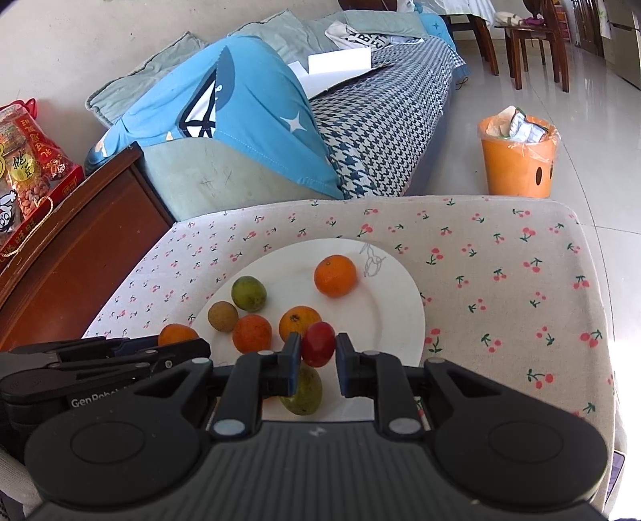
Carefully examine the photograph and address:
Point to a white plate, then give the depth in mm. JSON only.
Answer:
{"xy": [395, 304], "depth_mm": 201}

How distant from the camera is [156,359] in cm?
14.7

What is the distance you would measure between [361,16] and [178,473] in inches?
71.20

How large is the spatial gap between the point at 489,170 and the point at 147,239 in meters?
0.727

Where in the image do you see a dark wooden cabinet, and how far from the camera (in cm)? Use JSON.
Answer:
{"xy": [80, 249], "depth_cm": 36.1}

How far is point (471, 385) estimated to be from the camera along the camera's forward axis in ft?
0.234

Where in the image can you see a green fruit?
[304,394]

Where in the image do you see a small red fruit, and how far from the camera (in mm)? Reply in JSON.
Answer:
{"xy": [318, 341], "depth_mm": 134}

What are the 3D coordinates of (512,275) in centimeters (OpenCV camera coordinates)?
(14.6, 0.5, 18.8)

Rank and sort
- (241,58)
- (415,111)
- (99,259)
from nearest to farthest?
(241,58), (99,259), (415,111)

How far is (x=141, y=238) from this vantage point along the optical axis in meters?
0.458

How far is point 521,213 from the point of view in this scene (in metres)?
0.223

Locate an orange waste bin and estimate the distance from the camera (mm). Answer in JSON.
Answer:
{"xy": [517, 160], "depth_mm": 478}

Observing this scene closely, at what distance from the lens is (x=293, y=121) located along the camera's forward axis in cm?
30.0

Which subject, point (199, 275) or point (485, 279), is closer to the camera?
point (485, 279)

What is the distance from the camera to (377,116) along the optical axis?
505 mm

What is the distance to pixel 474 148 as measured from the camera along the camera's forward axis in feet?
3.141

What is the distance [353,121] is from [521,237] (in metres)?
0.341

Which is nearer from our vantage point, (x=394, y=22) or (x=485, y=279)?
(x=485, y=279)

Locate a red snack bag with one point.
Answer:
(28, 160)

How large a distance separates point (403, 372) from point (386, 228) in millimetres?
213

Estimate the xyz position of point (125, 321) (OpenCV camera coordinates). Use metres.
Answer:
(-0.256, 0.069, 0.337)

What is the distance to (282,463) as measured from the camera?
46 mm
